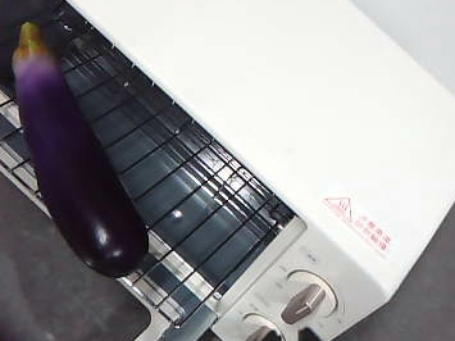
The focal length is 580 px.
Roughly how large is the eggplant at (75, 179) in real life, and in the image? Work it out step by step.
Physical size ≈ 16.6 cm
Edge pixels: (13, 63), (127, 274)
Apparent size = √((127 − 13)² + (274 − 63)²) = 240 px
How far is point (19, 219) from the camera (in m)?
0.465
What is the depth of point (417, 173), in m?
0.391
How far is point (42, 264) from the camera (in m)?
0.456
